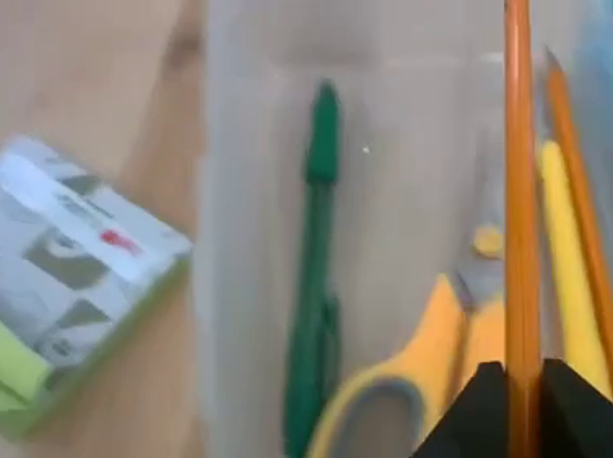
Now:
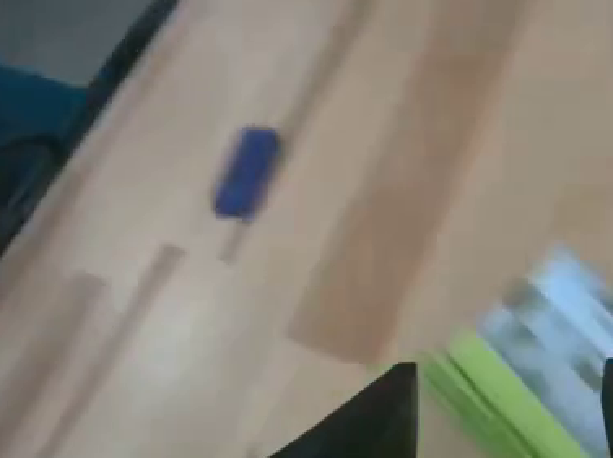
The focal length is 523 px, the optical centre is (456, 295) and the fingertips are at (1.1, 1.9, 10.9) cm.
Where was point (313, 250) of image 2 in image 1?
out of view
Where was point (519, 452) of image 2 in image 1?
out of view
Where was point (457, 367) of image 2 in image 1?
out of view
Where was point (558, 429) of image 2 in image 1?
out of view
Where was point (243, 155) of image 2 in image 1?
out of view
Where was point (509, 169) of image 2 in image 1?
out of view
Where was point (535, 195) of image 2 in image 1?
[2, 83]
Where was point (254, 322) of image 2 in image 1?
out of view
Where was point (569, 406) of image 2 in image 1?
[13, 296]
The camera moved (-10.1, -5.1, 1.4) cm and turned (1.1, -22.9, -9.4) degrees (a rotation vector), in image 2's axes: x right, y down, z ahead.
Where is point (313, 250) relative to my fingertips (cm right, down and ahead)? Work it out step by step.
In image 1: out of view, so can't triangulate
Depth ≈ 24.6 cm
Right of the camera = (x − centre x) × depth ÷ focal length = (313 − 456) × 24.6 ÷ 523 = -6.7 cm
Down from the camera = (y − centre y) × depth ÷ focal length = (250 − 295) × 24.6 ÷ 523 = -2.1 cm
Offset = (right, down, depth) − fingertips = (-6.7, -2.1, 24.6) − (1.1, 1.9, 10.9) = (-7.8, -4.0, 13.7) cm
Between the fingers? no
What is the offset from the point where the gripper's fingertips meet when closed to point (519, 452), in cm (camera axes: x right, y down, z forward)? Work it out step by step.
In image 1: out of view, so can't triangulate
Depth ≈ 18.0 cm
Right of the camera = (x − centre x) × depth ÷ focal length = (519 − 456) × 18.0 ÷ 523 = 2.2 cm
Down from the camera = (y − centre y) × depth ÷ focal length = (452 − 295) × 18.0 ÷ 523 = 5.4 cm
Offset = (right, down, depth) − fingertips = (2.2, 5.4, 18.0) − (1.1, 1.9, 10.9) = (1.1, 3.5, 7.1) cm
Between the fingers? no
